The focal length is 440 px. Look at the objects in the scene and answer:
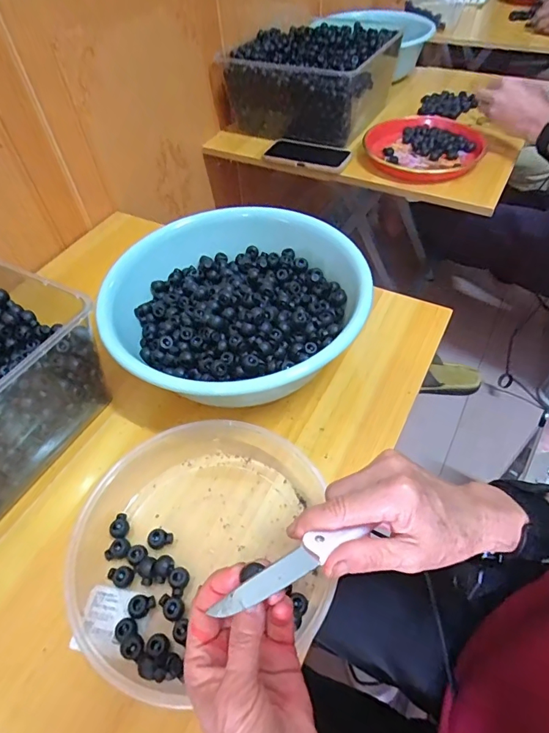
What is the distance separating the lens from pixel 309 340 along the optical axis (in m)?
0.49

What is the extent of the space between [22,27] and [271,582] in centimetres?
68.5

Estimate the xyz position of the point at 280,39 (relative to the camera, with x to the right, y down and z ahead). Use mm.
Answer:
(13, -646, 870)

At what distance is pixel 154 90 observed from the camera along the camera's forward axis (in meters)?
0.76

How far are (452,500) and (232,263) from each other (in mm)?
421

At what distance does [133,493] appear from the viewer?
1.451ft

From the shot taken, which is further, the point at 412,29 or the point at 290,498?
the point at 412,29

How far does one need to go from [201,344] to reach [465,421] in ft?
2.51

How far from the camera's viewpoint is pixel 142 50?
0.70 meters

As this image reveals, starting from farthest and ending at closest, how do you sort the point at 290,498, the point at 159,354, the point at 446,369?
the point at 446,369, the point at 159,354, the point at 290,498

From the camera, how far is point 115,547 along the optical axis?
398 millimetres

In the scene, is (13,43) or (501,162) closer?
(13,43)

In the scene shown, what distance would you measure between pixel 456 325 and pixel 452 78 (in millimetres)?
652

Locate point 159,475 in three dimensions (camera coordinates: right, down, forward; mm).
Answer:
(-119, 112, 454)

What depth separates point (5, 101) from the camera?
561mm

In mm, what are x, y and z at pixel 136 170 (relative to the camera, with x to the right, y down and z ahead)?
(-247, -350, 786)

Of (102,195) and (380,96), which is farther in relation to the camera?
(380,96)

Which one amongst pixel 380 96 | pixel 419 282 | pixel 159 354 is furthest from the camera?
pixel 419 282

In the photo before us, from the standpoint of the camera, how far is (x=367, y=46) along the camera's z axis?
2.728ft

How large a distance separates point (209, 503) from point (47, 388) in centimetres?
19.1

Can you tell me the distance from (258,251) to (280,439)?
0.954ft

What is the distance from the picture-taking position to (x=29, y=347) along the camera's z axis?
49.3 centimetres

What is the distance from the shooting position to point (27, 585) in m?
0.40
